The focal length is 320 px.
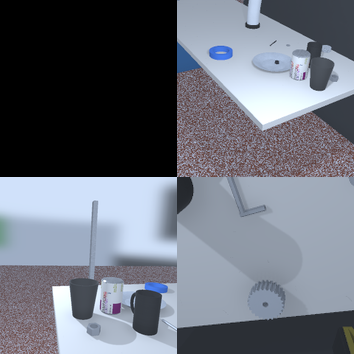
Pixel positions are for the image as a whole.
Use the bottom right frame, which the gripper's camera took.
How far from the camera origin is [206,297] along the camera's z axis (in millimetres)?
474

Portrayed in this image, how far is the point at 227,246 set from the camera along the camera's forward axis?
430mm

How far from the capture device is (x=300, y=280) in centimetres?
43.7

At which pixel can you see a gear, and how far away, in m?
[266,300], 0.433 m

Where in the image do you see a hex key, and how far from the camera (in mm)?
[235, 189], 384 mm

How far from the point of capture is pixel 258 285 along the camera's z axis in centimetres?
43.7

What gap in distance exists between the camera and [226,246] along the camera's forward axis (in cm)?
43.0
